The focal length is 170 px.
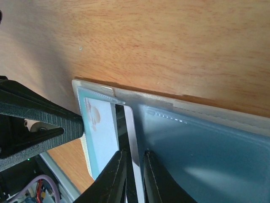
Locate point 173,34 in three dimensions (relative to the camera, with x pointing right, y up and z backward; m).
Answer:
(0.017, 0.028, -0.071)

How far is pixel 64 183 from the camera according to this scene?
0.927ft

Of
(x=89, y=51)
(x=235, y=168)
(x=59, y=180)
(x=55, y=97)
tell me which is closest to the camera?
(x=235, y=168)

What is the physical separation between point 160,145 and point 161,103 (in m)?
0.023

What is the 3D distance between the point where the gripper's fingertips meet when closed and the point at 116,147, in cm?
2.5

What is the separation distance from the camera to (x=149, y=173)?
7.5 centimetres

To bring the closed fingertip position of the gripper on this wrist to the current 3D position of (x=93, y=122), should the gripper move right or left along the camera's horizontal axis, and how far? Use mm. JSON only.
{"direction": "left", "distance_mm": 32}

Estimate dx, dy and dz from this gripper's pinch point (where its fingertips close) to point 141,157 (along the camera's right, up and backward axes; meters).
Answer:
(0.004, -0.002, -0.008)

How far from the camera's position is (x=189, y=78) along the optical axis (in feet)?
0.234

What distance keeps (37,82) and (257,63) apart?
9.50 inches

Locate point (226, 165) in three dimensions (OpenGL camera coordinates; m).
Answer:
(0.038, -0.027, -0.067)

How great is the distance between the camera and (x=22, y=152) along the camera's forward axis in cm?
12.8

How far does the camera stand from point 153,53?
0.264 ft

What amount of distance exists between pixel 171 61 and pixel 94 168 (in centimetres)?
12.8

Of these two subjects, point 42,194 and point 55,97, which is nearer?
point 55,97

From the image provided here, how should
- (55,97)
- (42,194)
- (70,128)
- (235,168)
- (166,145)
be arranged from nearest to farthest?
(235,168), (166,145), (70,128), (55,97), (42,194)

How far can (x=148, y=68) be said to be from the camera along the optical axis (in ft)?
0.280

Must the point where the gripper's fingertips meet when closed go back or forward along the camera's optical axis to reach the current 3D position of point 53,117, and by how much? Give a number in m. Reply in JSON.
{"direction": "forward", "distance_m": 0.035}

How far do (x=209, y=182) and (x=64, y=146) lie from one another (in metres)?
0.198

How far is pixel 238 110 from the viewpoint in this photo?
61 mm

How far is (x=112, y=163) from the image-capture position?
0.246ft

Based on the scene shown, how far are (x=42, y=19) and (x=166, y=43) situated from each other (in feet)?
0.463

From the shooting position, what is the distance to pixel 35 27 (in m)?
0.174

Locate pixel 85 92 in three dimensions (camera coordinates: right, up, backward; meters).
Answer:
(-0.038, 0.006, -0.131)

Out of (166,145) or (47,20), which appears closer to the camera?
(166,145)

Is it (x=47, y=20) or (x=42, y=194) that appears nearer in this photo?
(x=47, y=20)

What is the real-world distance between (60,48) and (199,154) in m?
0.140
